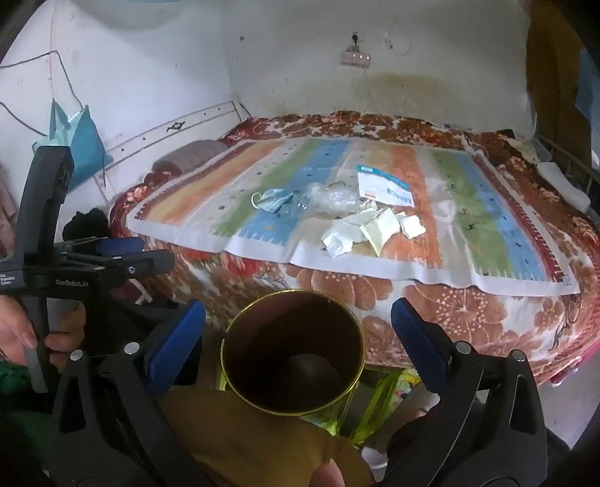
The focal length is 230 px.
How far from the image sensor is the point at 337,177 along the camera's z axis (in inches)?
27.78

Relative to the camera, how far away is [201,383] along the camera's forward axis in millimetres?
466

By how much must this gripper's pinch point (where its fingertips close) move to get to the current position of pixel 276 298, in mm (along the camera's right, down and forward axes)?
(-44, 86, 318)

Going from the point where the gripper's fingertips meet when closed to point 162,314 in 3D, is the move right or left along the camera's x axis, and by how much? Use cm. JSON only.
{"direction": "left", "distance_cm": 25.4}

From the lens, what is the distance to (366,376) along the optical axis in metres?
0.706

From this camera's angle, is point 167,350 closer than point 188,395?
Yes

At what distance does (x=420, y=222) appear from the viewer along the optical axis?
0.484 m

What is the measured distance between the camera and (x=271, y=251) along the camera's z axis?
1.529 ft

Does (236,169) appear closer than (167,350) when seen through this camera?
No

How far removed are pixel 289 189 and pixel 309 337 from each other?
421 millimetres

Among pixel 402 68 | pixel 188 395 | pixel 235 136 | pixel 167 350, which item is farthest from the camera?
pixel 235 136

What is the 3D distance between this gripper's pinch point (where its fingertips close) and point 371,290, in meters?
0.288

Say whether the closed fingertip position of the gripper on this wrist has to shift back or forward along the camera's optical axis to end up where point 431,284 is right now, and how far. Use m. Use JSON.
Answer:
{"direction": "forward", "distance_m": 0.215}

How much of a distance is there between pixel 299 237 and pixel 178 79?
4.615 ft

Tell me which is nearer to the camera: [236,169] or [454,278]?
[454,278]

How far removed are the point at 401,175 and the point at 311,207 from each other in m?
0.372

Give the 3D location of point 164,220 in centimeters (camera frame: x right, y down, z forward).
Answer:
(-41.0, -5.1, 62.7)

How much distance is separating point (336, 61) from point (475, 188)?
1132 mm

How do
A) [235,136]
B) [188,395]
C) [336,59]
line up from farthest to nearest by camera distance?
[235,136] → [336,59] → [188,395]

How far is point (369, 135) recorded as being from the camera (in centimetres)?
110.9

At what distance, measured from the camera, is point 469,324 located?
0.306 metres

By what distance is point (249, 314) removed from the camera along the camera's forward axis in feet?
1.401

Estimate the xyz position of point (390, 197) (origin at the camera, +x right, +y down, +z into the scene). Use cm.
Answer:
(21.9, -9.3, 51.0)

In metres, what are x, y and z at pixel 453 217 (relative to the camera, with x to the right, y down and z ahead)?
(0.394, -0.048, 0.485)

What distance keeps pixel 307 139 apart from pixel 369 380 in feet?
3.702

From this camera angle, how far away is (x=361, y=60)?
1.035 meters
